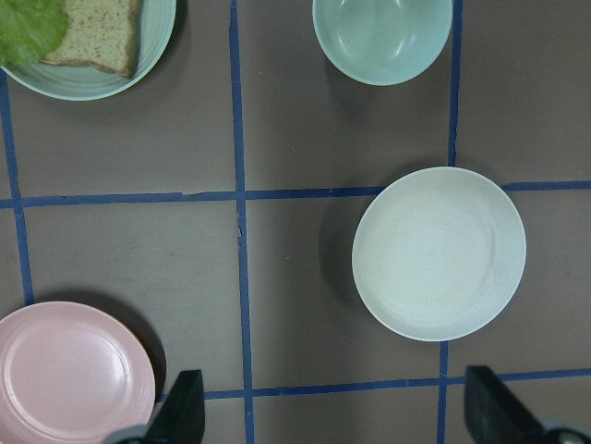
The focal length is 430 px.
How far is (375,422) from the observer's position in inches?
21.27

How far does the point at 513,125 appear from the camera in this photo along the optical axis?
492 millimetres

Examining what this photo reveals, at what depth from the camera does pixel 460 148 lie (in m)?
0.49

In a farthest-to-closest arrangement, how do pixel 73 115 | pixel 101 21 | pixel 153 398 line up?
1. pixel 153 398
2. pixel 73 115
3. pixel 101 21

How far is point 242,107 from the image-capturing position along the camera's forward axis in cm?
47.1

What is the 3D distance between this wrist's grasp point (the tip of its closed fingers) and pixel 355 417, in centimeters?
42.5

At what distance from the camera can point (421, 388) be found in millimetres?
537

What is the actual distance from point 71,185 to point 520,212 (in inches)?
20.37

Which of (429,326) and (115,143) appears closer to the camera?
(115,143)

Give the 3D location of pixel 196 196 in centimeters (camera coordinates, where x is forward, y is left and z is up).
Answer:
(48.3, 11.7, 2.8)

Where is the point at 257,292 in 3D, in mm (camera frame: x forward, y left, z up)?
(505, 50, -84)

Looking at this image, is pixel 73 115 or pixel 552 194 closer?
pixel 73 115

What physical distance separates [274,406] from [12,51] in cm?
48.4

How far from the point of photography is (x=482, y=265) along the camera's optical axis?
1.670 ft

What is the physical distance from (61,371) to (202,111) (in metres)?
0.35

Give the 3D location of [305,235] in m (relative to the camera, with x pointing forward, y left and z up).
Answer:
(0.498, -0.007, -0.017)

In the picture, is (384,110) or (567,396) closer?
(384,110)

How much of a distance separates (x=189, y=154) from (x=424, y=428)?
44.6 centimetres

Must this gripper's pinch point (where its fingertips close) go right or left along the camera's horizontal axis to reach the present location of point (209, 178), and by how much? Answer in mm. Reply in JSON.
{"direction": "left", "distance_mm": 113}

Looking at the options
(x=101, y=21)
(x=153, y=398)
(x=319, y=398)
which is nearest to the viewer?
(x=101, y=21)

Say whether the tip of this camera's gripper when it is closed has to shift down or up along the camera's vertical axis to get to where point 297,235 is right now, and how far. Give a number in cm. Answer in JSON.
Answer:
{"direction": "up", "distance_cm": 4.2}

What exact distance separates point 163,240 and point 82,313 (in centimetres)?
12.3

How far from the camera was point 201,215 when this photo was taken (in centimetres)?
48.6

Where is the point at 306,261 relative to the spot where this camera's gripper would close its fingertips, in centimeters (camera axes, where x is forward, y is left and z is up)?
(34.2, 0.4, 1.1)

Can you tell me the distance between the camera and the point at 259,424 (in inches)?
20.89

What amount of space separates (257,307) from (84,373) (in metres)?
0.22

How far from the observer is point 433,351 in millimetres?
530
